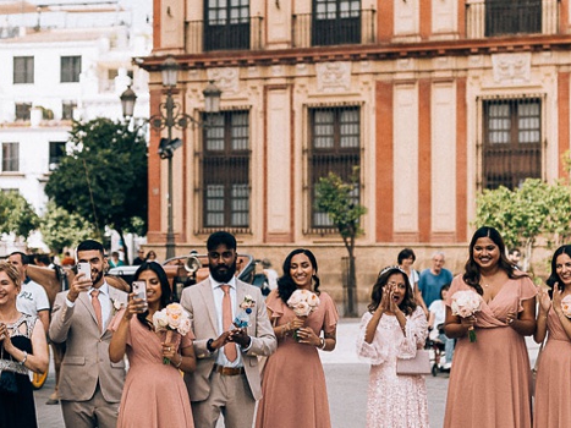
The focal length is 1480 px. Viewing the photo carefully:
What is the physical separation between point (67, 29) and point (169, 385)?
2623 inches

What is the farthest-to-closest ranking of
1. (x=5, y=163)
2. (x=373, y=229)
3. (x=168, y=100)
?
(x=5, y=163) → (x=373, y=229) → (x=168, y=100)

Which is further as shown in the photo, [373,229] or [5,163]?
[5,163]

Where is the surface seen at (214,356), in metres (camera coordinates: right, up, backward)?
(-0.43, -0.86, -8.91)

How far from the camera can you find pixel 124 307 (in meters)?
8.50

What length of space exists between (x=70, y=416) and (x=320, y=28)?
28541 mm

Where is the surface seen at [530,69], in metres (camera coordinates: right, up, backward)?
(5.77, 3.44, -35.53)

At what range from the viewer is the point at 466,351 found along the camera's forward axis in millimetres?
9719

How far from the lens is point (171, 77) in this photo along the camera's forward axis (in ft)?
79.1

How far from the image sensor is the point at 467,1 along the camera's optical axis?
3598cm

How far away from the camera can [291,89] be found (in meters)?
37.2

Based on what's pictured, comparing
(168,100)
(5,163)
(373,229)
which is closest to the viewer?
(168,100)

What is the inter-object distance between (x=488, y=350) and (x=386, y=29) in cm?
2748

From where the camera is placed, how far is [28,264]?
13354mm

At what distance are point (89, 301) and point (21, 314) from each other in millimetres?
677

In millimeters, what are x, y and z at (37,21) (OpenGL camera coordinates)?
(-12977, 10082, -76480)

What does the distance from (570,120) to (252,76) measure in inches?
311

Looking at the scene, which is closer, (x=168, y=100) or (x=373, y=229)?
(x=168, y=100)

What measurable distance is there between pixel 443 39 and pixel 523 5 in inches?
80.9

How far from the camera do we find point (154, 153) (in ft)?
123

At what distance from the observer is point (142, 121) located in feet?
128

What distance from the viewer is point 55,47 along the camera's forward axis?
231 ft
